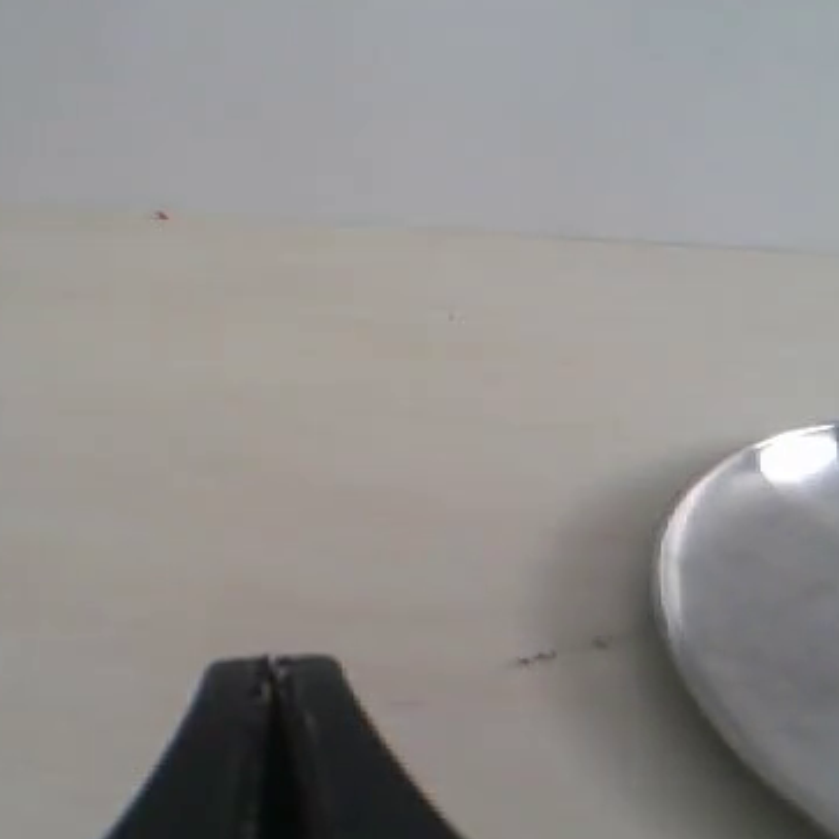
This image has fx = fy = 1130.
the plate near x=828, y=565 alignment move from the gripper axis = right: 20 cm / down: 11 cm
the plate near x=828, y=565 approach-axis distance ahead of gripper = 27 cm
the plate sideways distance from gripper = right: 20 cm
